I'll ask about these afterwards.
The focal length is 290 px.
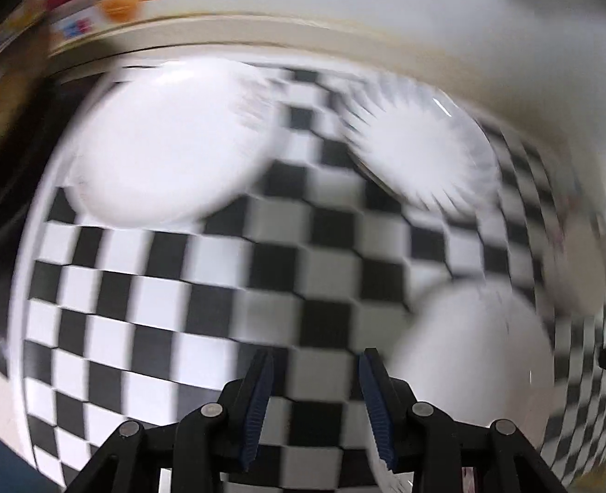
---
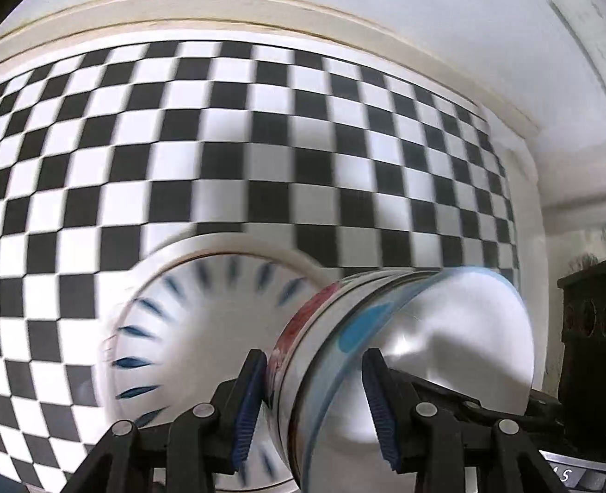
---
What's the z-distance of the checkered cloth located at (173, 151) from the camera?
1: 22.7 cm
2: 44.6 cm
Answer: 1: 22.7 cm
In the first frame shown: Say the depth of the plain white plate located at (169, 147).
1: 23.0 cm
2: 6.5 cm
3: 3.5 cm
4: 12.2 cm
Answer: 1: 23.0 cm
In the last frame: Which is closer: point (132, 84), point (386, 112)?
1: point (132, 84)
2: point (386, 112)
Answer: 1: point (132, 84)
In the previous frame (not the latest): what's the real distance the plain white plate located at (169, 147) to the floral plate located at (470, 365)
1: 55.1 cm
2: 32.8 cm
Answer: 2: 32.8 cm
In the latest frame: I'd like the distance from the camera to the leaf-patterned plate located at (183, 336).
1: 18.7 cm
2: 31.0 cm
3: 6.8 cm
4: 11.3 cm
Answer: 1: 18.7 cm
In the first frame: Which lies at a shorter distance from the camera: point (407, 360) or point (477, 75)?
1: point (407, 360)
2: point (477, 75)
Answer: 1: point (407, 360)
